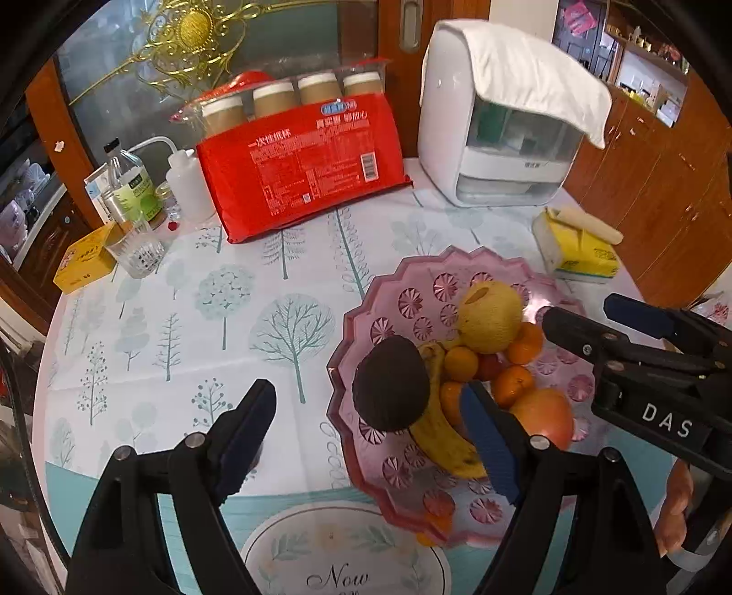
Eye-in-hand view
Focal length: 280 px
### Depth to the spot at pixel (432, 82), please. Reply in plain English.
Roughly 29.9 centimetres from the viewpoint.

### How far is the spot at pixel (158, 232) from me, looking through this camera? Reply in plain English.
That's 39.7 centimetres.

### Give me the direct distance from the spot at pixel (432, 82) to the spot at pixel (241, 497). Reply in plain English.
Roughly 56.2 centimetres.

